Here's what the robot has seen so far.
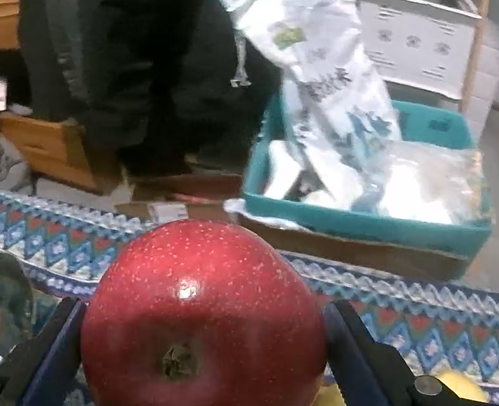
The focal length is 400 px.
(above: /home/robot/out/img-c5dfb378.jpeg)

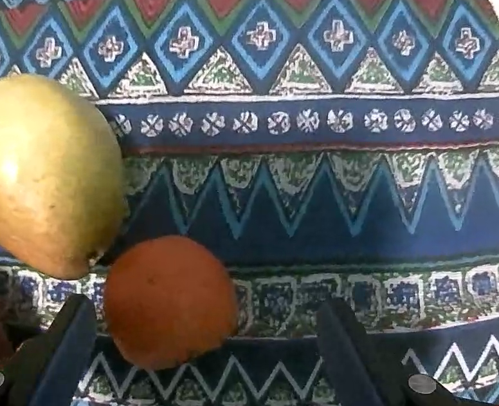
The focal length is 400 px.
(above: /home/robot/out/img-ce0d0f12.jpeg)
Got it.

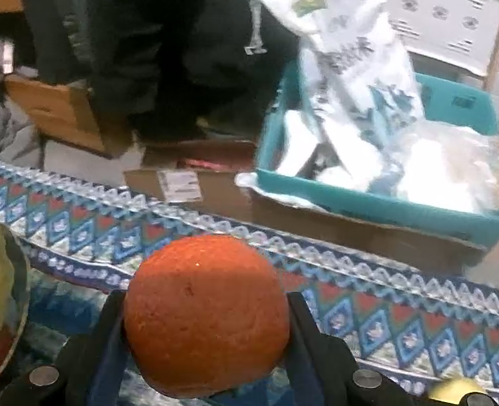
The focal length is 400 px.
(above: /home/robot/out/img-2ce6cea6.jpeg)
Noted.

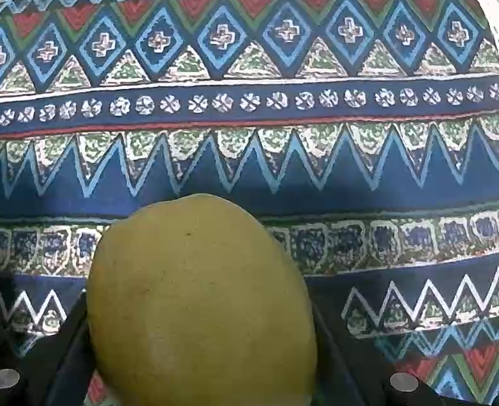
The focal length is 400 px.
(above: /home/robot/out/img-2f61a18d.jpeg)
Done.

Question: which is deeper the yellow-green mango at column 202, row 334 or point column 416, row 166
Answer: It would be point column 416, row 166.

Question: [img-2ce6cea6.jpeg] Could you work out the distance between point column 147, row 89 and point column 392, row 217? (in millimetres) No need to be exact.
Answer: I'd say 404 millimeters.

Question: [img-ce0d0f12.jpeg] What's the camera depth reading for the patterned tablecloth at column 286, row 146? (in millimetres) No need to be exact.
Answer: 169 millimeters.

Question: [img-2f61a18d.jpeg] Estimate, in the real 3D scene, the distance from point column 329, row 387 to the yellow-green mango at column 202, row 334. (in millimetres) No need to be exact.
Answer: Roughly 35 millimeters.

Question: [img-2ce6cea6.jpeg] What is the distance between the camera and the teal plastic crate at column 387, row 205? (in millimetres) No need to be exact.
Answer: It's 454 millimeters away.

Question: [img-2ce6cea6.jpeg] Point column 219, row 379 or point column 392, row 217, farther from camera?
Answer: Probably point column 392, row 217.

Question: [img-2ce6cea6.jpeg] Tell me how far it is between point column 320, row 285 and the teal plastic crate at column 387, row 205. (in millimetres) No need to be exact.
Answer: approx 158 millimeters

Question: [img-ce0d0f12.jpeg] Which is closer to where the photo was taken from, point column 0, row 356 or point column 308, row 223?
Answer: point column 0, row 356

